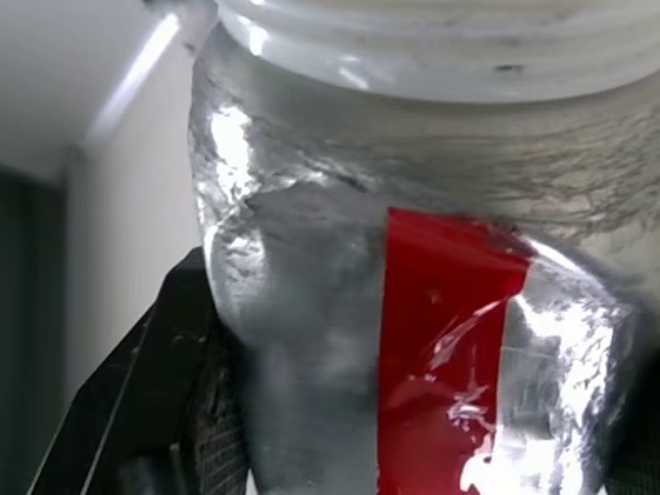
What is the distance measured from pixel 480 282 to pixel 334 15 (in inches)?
0.99

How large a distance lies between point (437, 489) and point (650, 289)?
0.03 meters

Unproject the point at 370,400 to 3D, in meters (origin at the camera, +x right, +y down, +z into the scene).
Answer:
(0.004, 0.015, 0.064)

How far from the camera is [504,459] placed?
0.218 feet

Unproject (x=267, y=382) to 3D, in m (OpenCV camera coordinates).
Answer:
(-0.006, 0.014, 0.069)

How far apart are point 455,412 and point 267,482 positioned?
0.03m

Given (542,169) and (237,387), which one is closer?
(542,169)

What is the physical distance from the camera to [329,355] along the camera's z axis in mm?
62

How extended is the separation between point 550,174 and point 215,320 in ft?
0.12

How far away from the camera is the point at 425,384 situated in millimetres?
62

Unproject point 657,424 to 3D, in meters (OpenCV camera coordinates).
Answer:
(0.034, 0.018, 0.068)

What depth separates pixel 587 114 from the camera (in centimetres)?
5.3

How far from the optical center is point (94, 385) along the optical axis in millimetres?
66

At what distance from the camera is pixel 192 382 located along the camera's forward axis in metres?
0.06

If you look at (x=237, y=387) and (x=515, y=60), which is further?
(x=237, y=387)

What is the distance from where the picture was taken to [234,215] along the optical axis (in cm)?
6.1

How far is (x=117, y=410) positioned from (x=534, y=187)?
0.04 meters

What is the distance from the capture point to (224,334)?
7.1cm

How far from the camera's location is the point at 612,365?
0.06 metres
